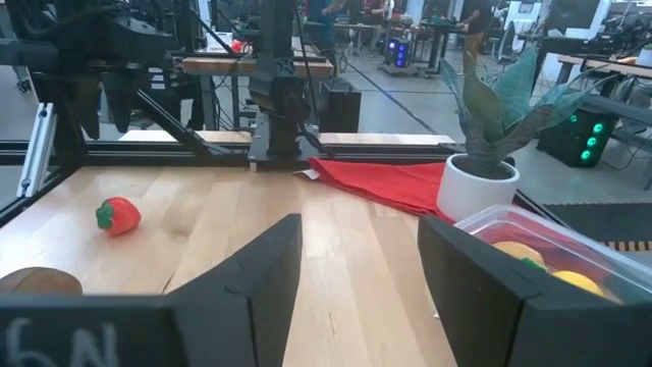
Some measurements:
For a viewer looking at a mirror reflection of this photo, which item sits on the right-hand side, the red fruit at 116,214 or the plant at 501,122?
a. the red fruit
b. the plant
a.
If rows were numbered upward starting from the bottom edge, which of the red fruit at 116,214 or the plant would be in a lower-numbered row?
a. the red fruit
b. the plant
a.
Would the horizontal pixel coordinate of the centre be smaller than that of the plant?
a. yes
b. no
a.
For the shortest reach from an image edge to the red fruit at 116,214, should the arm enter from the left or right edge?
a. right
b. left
b.
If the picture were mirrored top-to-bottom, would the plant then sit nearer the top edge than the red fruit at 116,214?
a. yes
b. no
b.
